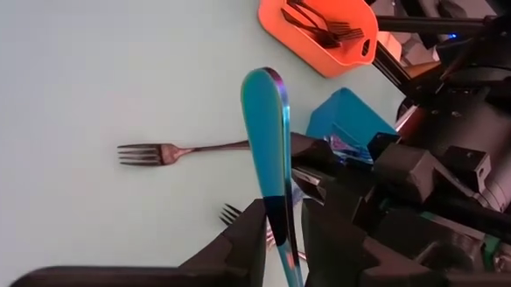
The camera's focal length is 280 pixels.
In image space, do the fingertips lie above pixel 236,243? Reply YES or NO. YES
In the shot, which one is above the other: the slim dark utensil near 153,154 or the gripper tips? the slim dark utensil near 153,154
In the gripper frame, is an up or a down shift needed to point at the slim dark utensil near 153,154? down
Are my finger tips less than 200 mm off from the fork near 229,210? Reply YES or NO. NO
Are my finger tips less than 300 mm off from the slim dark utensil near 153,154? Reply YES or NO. YES
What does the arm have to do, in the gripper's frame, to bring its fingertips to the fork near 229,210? 43 mm left, then 121 mm down, then 209 mm forward
